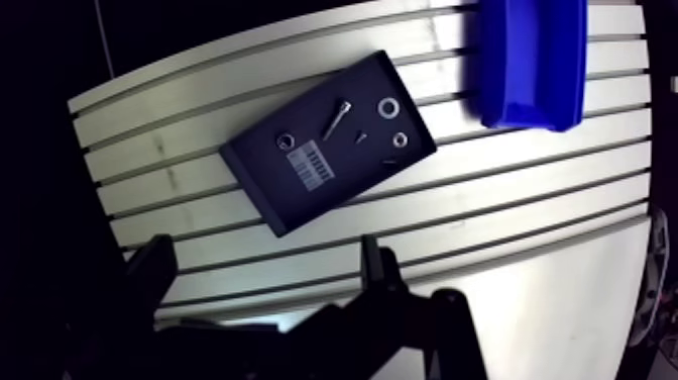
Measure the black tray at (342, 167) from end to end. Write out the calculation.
Actual size ~ 21.0 cm
Edge pixels: (245, 191), (410, 99)
Size in the image = sqrt((410 - 245)**2 + (191 - 99)**2) = 189 px
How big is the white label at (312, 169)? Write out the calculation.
Actual size ~ 4.8 cm
Edge pixels: (299, 147), (321, 183)
Size in the image = sqrt((321 - 299)**2 + (183 - 147)**2) = 42 px
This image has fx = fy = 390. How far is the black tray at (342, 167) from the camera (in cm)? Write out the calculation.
Depth = focal length * actual size / size in the image = 390 * 21.0 / 189 = 43.3 cm
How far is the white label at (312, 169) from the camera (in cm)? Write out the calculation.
Depth = focal length * actual size / size in the image = 390 * 4.8 / 42 = 44.6 cm
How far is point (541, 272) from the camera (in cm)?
49.0
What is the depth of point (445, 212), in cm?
46.8
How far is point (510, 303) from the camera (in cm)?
50.5
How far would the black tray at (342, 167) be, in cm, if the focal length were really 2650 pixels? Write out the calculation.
Depth = focal length * actual size / size in the image = 2650 * 21.0 / 189 = 294.4 cm
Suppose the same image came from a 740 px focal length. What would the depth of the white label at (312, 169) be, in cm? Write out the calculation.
Depth = focal length * actual size / size in the image = 740 * 4.8 / 42 = 84.6 cm
